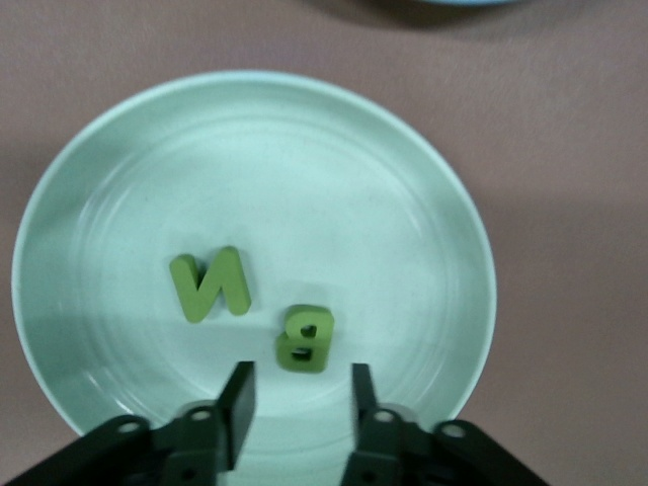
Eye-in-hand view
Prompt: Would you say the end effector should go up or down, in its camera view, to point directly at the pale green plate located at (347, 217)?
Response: up

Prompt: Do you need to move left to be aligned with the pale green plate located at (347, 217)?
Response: no

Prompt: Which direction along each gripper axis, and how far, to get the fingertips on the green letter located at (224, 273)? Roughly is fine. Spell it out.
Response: left one inch, up two inches and forward zero inches

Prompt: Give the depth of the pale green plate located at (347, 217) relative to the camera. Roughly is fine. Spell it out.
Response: seven inches

